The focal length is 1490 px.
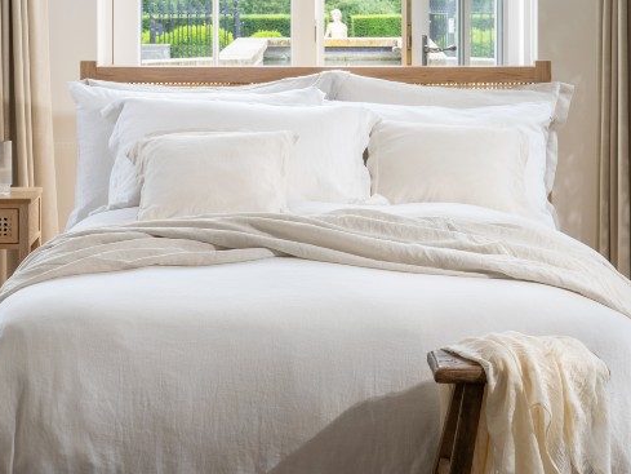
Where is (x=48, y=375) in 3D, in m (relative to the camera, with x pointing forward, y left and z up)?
(3.06, 0.55, -0.28)

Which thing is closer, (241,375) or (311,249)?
(241,375)

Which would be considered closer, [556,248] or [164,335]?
[164,335]

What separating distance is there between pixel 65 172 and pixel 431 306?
9.13ft

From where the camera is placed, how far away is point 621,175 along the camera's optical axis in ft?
18.2

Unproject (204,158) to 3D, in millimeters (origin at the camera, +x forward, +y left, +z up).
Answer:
(4271, 319, 227)

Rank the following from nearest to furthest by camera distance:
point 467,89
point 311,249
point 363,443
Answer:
point 363,443, point 311,249, point 467,89

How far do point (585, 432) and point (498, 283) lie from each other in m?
0.60

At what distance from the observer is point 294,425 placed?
3.04m

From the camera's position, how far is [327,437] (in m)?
3.04

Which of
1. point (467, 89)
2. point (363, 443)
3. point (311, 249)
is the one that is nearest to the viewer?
point (363, 443)

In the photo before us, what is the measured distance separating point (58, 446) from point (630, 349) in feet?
3.96

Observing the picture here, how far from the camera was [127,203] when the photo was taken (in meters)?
4.47

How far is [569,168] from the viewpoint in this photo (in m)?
5.75

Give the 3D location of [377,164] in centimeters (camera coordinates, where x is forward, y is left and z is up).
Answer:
(464, -19, 23)

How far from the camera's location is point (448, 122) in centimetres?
479

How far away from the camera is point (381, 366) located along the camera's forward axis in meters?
3.06

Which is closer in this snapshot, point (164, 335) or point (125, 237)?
point (164, 335)

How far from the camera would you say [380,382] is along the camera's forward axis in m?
3.05

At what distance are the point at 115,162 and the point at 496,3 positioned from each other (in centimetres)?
189

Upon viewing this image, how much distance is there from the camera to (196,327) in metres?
3.11

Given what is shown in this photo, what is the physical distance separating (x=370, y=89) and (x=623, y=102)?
104 centimetres

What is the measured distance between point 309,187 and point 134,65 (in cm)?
151
